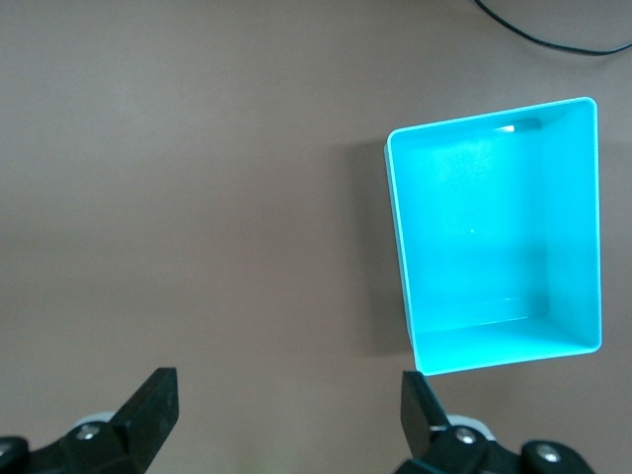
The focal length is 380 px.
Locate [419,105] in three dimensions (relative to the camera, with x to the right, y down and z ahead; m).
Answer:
(0.141, -0.186, 0.531)

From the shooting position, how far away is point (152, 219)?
572 mm

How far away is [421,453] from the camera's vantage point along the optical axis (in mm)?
116

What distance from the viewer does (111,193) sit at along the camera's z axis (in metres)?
0.565

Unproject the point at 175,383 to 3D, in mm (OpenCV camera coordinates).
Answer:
(-56, 57, 150)

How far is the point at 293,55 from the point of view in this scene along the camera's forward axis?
1.710 ft

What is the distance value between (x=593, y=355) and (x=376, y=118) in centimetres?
50.8

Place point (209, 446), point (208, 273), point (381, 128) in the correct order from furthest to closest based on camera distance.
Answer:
point (209, 446)
point (208, 273)
point (381, 128)

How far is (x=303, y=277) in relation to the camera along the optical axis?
0.586 metres

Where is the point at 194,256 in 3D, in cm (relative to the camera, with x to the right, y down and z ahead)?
(-19.0, 2.7, 58.2)

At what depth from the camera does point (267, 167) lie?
553 millimetres

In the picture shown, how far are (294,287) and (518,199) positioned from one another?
1.168 feet

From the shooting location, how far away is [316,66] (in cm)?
52.4

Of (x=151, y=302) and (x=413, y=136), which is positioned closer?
(x=413, y=136)

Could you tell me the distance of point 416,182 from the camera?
552 millimetres

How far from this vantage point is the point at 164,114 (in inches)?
21.28

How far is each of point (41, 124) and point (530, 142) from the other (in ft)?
2.300

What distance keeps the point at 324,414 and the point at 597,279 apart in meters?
0.446

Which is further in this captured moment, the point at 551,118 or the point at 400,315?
the point at 400,315

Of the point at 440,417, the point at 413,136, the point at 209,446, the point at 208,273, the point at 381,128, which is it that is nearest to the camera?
the point at 440,417

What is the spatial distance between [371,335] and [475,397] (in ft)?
0.671

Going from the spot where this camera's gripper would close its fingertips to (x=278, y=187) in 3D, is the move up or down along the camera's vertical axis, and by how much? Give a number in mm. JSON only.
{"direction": "up", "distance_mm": 135}

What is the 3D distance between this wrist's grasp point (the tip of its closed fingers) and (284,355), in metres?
0.470

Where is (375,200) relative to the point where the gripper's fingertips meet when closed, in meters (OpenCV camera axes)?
(0.095, -0.115, 0.396)

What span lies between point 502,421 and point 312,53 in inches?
25.50

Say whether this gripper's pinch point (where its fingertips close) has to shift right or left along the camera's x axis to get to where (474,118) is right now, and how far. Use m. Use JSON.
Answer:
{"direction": "right", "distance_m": 0.190}

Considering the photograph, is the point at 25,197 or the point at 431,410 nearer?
the point at 431,410
